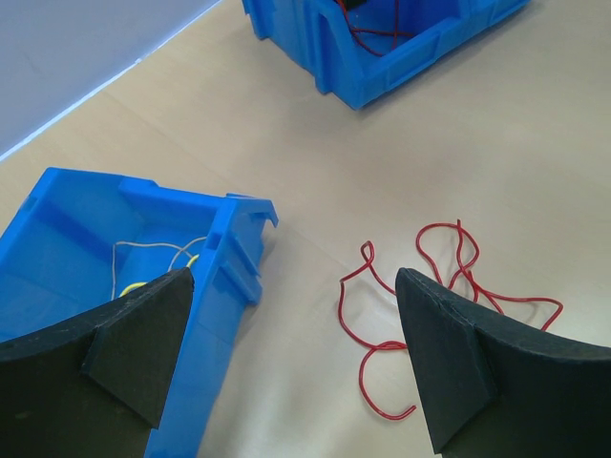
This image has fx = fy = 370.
<question>Am I, at my fingertips, closer than 50 cm to the blue bin at column 58, row 242?</question>
<answer>yes</answer>
